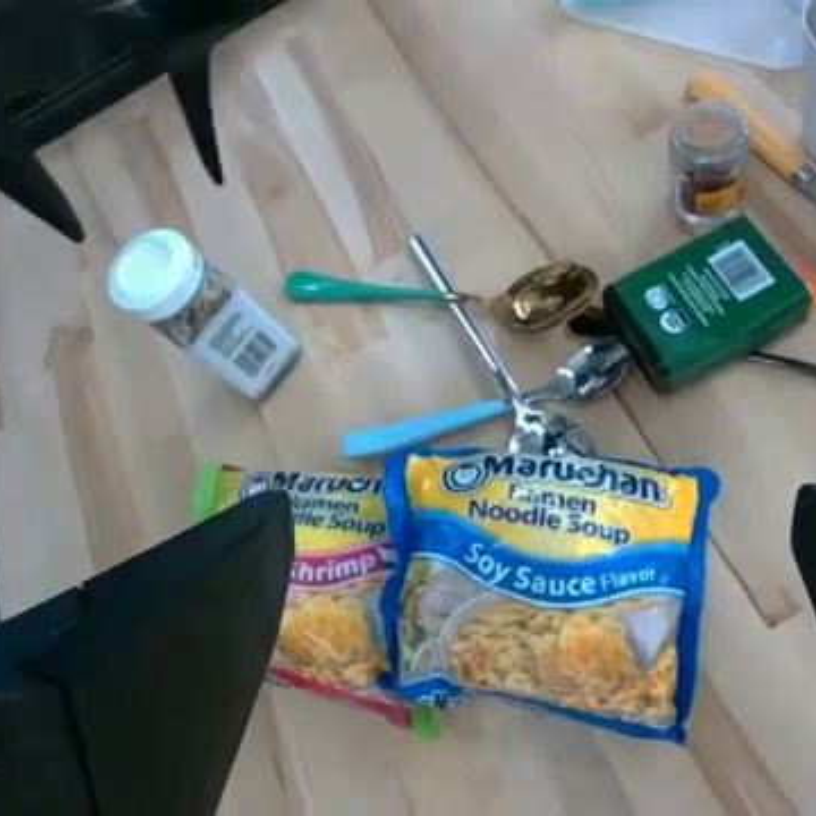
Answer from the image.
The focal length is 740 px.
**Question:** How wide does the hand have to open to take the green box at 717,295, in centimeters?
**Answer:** 8.3

